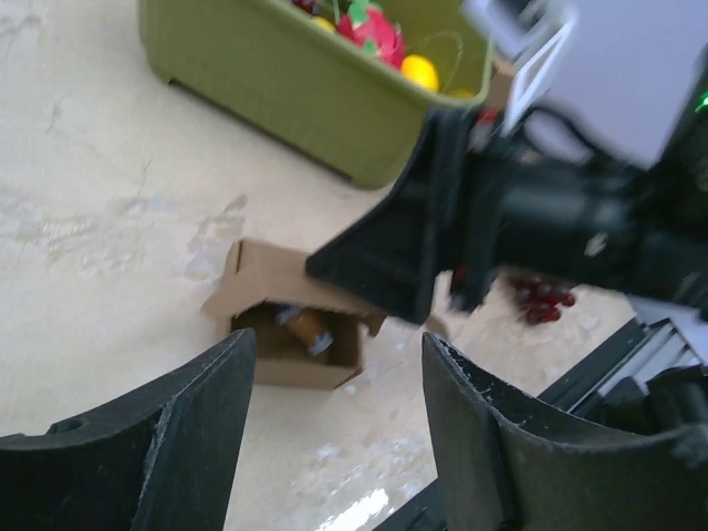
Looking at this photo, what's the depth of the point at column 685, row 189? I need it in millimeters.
155 millimeters

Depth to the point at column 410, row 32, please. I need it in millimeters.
607 millimeters

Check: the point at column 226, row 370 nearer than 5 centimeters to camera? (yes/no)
no

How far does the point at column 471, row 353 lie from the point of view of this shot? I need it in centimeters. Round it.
49 centimeters

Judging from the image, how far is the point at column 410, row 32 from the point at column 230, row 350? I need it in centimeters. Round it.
61 centimeters

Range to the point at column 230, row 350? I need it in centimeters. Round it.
12 centimeters

